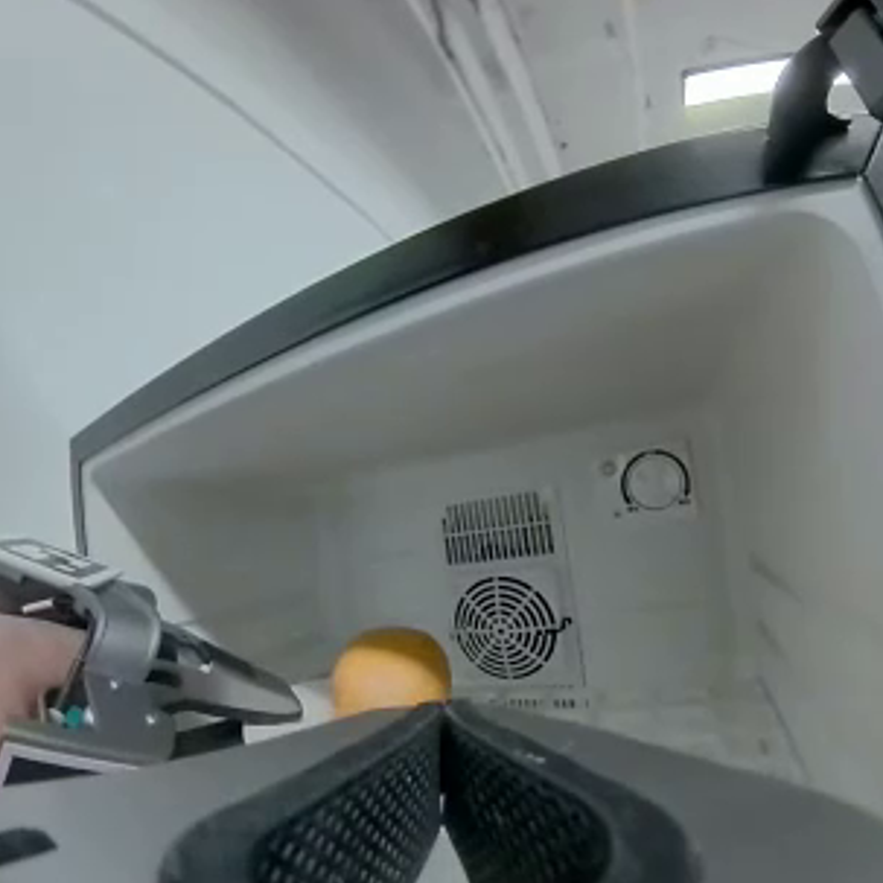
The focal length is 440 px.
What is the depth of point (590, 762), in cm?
7.2
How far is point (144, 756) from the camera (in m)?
0.143
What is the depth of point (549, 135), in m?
1.566
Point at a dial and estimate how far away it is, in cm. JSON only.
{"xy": [654, 482], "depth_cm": 26.9}
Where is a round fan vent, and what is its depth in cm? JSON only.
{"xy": [511, 625], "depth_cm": 31.2}
